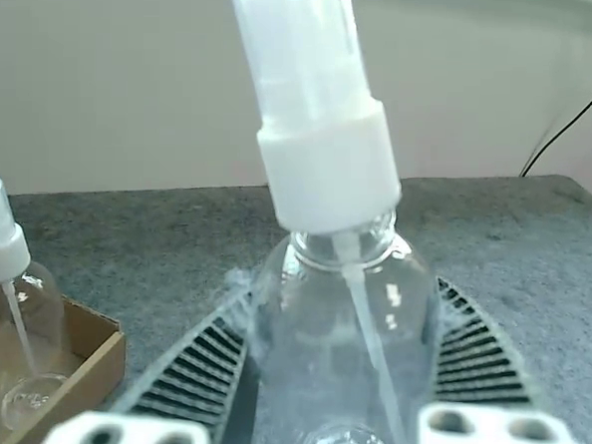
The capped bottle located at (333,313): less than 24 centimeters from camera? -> yep
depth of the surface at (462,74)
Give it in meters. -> 0.542 meters.
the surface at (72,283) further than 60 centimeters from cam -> nope
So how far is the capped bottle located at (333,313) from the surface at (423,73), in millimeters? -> I'd say 483 millimeters.
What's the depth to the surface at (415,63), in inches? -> It's 20.0 inches away.
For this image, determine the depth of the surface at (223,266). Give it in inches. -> Roughly 15.3 inches from the viewpoint.
